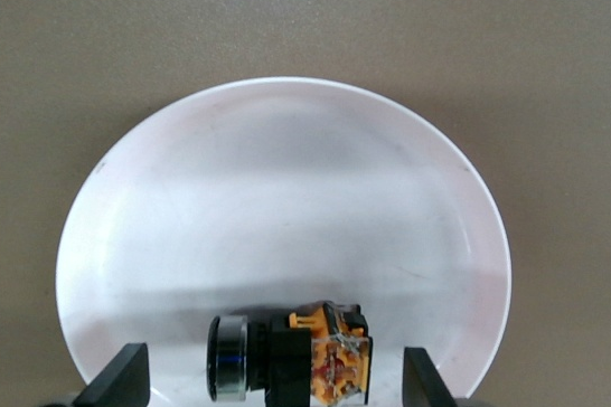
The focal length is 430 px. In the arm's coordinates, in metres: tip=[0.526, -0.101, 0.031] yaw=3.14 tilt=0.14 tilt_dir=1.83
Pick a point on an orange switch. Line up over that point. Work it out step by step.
Orange switch: pixel (289, 361)
Where the gripper would land: (280, 342)
Gap right in the image ~ 0.003 m
Gap up in the image ~ -0.006 m
Image right, in the arm's axes = (cos(yaw), sin(yaw)) = (cos(3.14), sin(3.14)) = (-1.000, 0.002)
Image up, in the arm's axes = (-sin(yaw), cos(yaw)) = (-0.002, -1.000)
Move = gap right * image right + gap up * image up = 0.003 * (-1.000, 0.002) + (-0.006) * (-0.002, -1.000) = (-0.003, 0.006) m
New position = tip + move = (0.526, -0.101) + (-0.003, 0.006) = (0.523, -0.095) m
Length of the move = sqrt((-0.003)**2 + 0.006**2) = 0.007 m
Already lined up (within 0.02 m)? 0.007 < 0.02, so yes
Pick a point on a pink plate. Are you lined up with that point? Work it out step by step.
Pink plate: pixel (284, 186)
Where the gripper would land: (280, 342)
Gap right in the image ~ 0.003 m
Gap up in the image ~ 0.059 m
Image right, in the arm's axes = (cos(yaw), sin(yaw)) = (cos(3.14), sin(3.14)) = (-1.000, 0.002)
Image up, in the arm's axes = (-sin(yaw), cos(yaw)) = (-0.002, -1.000)
Move = gap right * image right + gap up * image up = 0.003 * (-1.000, 0.002) + 0.059 * (-0.002, -1.000) = (-0.003, -0.059) m
New position = tip + move = (0.526, -0.101) + (-0.003, -0.059) = (0.523, -0.160) m
Length of the move = sqrt((-0.003)**2 + (-0.059)**2) = 0.059 m
Lined up (within 0.02 m)? 0.059 >= 0.02, so no
